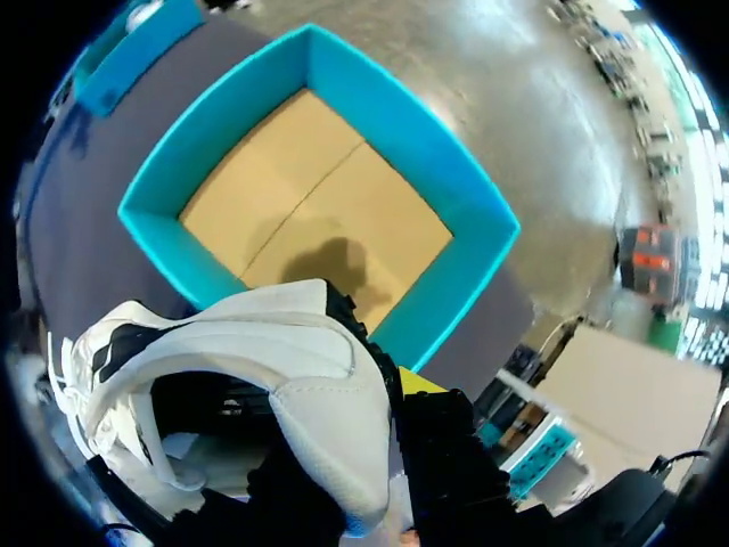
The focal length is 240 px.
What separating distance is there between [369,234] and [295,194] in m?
0.122

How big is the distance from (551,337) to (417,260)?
2130 millimetres

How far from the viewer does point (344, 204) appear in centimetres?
32.8

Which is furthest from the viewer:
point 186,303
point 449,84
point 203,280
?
point 449,84

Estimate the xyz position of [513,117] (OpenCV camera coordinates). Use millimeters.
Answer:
(1013, -1240, 1314)

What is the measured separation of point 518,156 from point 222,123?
5.925 ft

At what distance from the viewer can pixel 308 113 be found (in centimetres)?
28.5

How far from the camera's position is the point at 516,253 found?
4.732 feet

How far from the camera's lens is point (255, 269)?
0.307 m

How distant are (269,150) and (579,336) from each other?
257.6cm

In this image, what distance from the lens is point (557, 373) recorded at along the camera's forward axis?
61.75 inches

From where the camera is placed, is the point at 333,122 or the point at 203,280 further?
the point at 333,122

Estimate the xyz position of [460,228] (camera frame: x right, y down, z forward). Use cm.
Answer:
(12.4, -8.0, 35.0)

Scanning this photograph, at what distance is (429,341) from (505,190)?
148.7 cm

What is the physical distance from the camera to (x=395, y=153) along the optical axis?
0.993 feet

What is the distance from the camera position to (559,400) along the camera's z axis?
135.6cm

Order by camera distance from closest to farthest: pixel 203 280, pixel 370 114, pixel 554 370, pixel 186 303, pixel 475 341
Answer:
pixel 203 280, pixel 370 114, pixel 186 303, pixel 475 341, pixel 554 370

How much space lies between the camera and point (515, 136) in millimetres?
1333

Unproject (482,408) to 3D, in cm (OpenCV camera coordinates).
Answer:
(58.8, 74.1, 115.5)

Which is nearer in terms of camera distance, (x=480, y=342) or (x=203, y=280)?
(x=203, y=280)

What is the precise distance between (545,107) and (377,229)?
8.068ft

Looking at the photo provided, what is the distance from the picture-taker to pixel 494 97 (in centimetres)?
124.8
